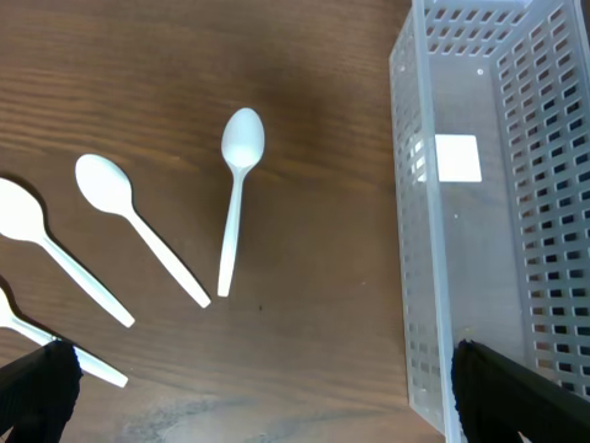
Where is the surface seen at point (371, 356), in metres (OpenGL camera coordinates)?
(0.062, -0.109, -0.329)

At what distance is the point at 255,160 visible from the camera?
1.141 ft

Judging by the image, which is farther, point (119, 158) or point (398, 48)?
point (398, 48)

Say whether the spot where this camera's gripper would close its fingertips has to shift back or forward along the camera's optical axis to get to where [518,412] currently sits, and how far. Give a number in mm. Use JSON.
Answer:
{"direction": "back", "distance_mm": 19}

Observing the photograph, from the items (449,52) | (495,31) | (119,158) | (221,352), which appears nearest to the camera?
(221,352)

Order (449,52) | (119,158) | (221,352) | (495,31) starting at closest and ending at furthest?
(221,352) → (119,158) → (495,31) → (449,52)

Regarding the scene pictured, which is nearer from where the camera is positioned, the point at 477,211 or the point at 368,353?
the point at 368,353

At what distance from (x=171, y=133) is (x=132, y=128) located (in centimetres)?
3.5

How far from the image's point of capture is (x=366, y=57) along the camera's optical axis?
391 mm

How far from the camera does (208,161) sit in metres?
0.346

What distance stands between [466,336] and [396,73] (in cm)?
23.6

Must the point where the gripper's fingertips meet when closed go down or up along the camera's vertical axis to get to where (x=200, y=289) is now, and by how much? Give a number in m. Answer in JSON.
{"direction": "down", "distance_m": 0.022}

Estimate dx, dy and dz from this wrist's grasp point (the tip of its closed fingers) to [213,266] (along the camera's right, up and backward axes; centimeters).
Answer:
(-5.9, -0.3, -23.2)

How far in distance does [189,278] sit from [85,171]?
0.423 ft

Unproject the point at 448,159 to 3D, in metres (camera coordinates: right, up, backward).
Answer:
(0.138, 0.057, -0.375)

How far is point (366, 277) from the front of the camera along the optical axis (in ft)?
1.126

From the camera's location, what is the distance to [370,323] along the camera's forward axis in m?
0.335

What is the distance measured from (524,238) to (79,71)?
0.421 metres

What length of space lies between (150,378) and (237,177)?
177 mm

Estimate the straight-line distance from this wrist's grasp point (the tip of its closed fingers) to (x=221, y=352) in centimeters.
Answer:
23.5

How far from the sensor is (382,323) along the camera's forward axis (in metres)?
0.337

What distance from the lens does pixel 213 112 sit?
0.356 meters

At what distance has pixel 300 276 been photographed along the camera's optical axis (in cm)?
33.5

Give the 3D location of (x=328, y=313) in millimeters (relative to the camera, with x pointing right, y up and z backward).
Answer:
(27, -75, -332)

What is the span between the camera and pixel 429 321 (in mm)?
283

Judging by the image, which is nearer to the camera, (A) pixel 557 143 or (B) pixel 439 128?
(A) pixel 557 143

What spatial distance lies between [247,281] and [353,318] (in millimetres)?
92
